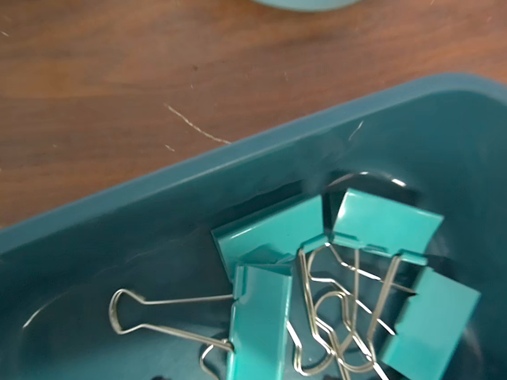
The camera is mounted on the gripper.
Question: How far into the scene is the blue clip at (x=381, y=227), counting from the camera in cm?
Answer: 14.6

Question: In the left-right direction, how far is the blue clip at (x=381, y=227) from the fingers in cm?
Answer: 6.7 to the right

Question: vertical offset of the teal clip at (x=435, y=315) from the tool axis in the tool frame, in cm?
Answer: 2.4 down

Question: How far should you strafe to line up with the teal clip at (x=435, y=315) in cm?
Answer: 9.5 to the right

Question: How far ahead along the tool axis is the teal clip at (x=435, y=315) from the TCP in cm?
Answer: 4.7

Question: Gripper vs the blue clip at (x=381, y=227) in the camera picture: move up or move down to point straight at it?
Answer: up

